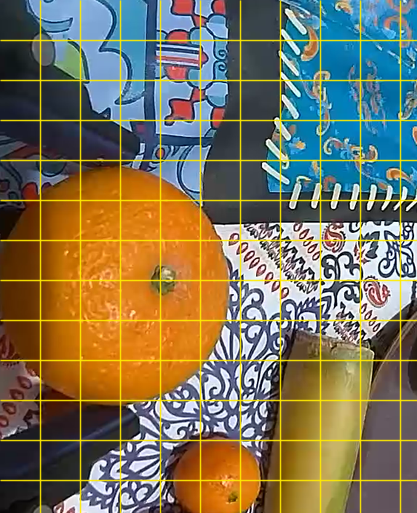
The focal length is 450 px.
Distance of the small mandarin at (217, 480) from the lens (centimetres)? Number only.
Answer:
14.7
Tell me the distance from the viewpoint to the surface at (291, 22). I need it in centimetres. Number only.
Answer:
17.2
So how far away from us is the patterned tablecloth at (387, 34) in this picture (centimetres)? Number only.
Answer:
21.0
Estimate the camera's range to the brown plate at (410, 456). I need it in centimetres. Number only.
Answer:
22.5
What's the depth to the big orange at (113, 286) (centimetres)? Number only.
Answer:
9.8
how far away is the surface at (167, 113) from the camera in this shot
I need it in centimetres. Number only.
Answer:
14.9
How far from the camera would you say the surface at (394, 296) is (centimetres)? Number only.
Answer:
21.3
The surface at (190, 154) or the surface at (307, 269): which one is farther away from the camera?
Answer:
surface at (307, 269)
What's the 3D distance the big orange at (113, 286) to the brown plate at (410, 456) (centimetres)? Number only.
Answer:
21.8
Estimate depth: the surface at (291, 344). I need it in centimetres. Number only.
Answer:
18.7
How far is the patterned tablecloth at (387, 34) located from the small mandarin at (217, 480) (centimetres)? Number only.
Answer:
23.3
